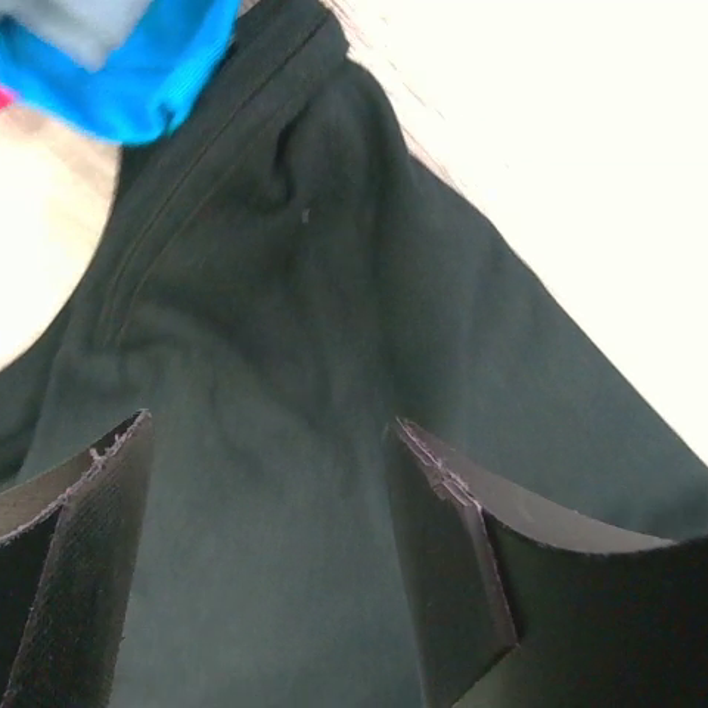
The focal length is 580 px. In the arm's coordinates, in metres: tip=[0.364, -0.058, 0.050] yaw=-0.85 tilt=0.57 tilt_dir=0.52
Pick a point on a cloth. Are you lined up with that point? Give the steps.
Cloth: pixel (289, 291)
Spot straight below the gripper: (258, 374)
Gap right in the picture ≈ 0.010 m
Gap up in the picture ≈ 0.027 m
Picture right, in the arm's axes = (cos(yaw), sin(yaw)) = (cos(-0.85), sin(-0.85)) = (0.660, -0.751)
Picture up, in the arm's axes = (-sin(yaw), cos(yaw)) = (0.751, 0.660)
Move = gap right * picture right + gap up * picture up = 0.010 * (0.660, -0.751) + 0.027 * (0.751, 0.660) = (0.027, 0.010) m
New position = tip + move = (0.364, -0.058) + (0.027, 0.010) = (0.391, -0.048) m
Distance to move = sqrt(0.027^2 + 0.010^2) = 0.029 m
Lined up (within 0.02 m)? 0.029 >= 0.02, so no
